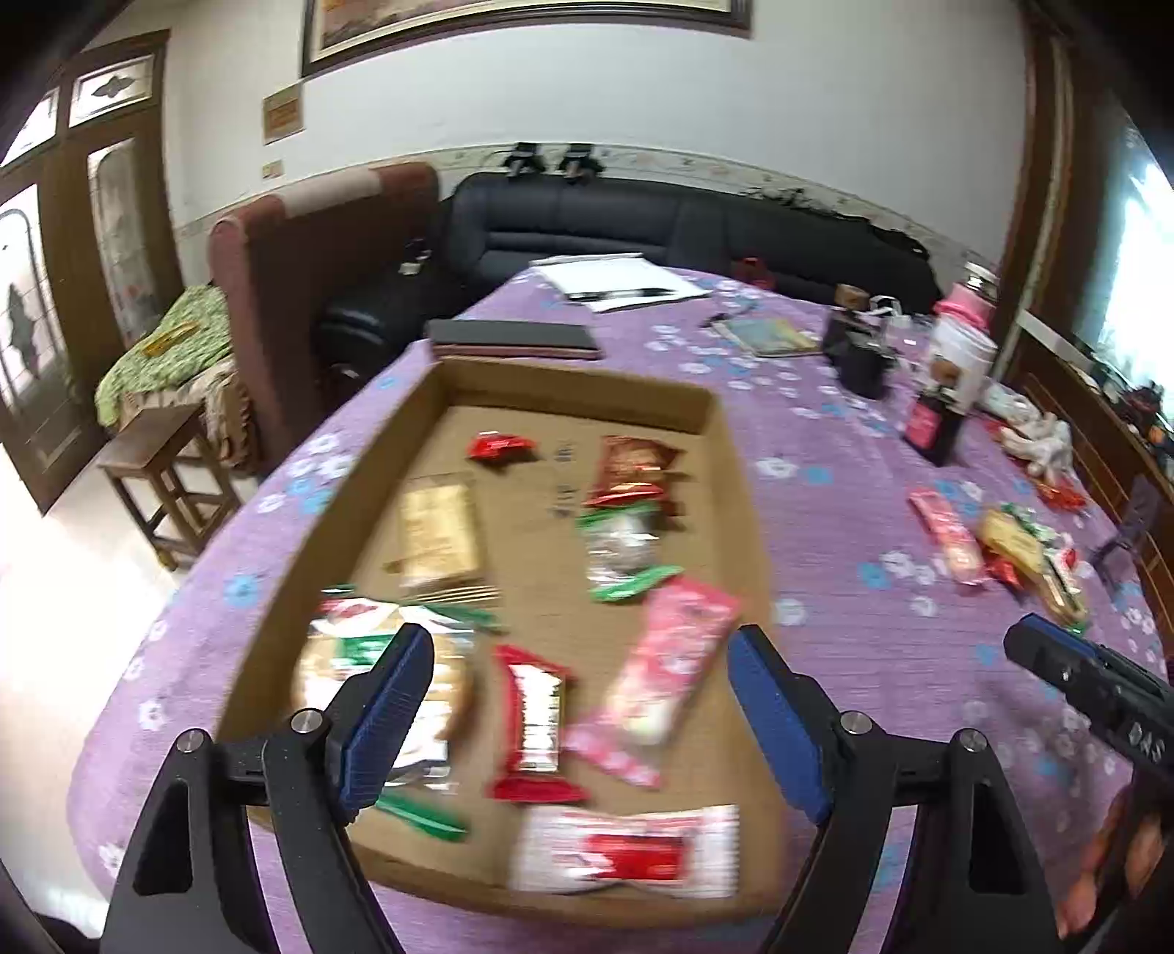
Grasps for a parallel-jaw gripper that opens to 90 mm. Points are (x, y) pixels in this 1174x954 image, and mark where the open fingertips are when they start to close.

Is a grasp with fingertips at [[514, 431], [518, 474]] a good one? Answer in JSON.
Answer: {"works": true}

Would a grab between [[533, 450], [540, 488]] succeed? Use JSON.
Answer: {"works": false, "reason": "slips"}

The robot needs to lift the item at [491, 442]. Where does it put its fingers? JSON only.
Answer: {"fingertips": [[495, 427], [497, 487]]}

